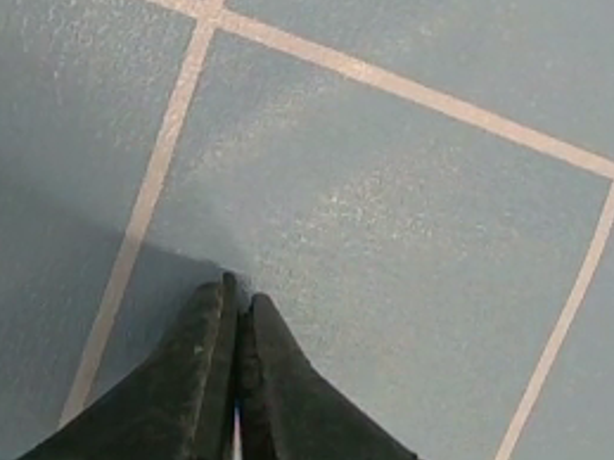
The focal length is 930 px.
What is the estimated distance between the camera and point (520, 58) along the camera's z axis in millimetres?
161

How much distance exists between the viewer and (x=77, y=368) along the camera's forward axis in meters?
0.15

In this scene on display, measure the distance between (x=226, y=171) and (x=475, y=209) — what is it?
4.6cm

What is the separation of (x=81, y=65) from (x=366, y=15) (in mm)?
46

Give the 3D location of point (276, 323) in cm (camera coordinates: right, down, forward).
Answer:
(-0.4, 1.3, 12.6)

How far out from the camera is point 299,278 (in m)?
0.16

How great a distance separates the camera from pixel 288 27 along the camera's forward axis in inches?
5.75

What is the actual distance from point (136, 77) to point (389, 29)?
42 millimetres

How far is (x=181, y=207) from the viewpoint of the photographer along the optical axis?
149mm

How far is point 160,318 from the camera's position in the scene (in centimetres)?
15.3

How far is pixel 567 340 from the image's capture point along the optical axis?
18.2 cm

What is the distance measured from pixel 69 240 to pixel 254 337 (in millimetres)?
41

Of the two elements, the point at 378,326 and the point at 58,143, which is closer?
the point at 58,143

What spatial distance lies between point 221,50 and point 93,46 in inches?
0.79

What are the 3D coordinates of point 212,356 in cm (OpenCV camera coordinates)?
(-1.1, 1.5, 11.2)

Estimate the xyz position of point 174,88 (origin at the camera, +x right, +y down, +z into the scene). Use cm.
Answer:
(-2.1, -2.2, 14.3)

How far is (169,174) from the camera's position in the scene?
14.7 centimetres

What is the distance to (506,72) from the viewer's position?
0.529 feet

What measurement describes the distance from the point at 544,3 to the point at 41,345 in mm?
101
